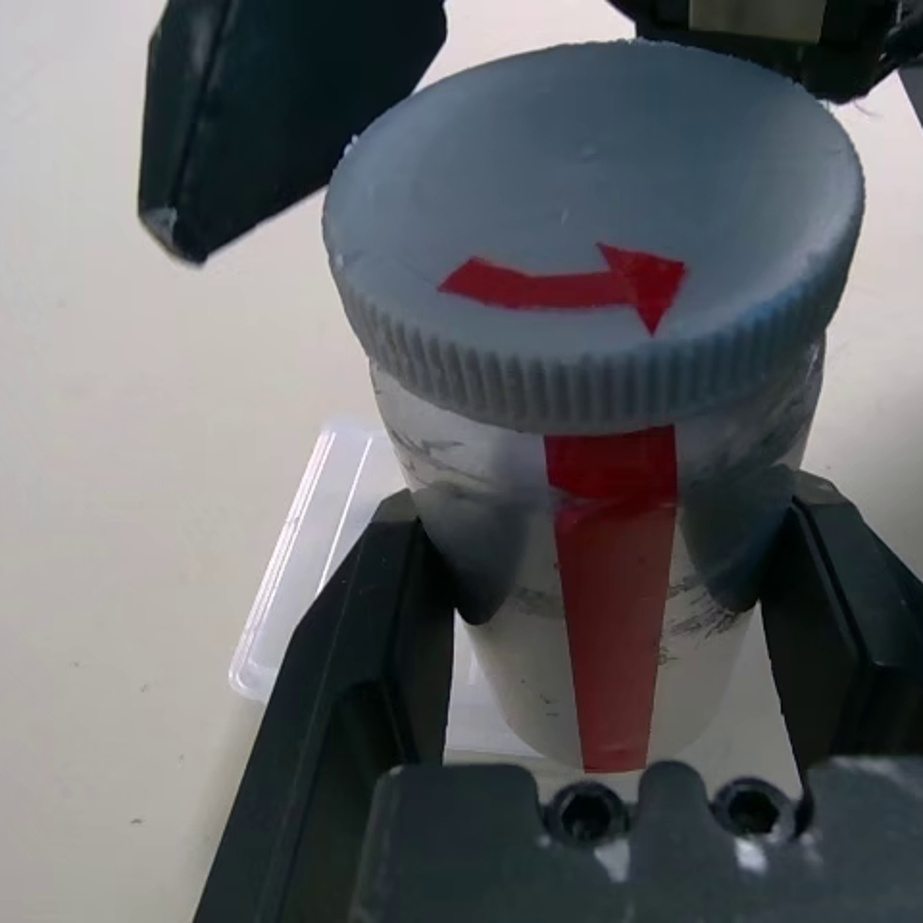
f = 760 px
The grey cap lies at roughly 3in from the camera.
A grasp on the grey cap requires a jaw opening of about 2in.
